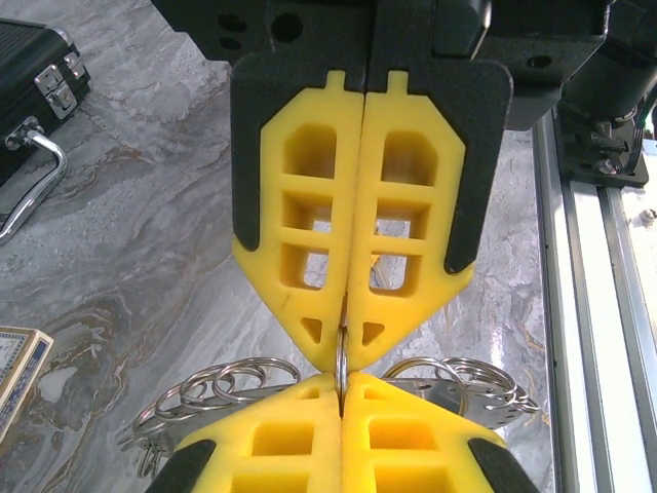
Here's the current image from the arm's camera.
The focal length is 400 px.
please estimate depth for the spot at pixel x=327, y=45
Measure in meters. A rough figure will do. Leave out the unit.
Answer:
0.07
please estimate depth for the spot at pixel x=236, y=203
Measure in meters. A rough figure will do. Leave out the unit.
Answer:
0.08
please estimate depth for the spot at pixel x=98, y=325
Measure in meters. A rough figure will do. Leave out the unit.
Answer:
0.26
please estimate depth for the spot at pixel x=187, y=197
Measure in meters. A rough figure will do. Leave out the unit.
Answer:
0.33
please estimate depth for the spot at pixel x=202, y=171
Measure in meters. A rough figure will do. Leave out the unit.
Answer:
0.34
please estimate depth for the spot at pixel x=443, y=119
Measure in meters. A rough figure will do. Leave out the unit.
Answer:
0.07
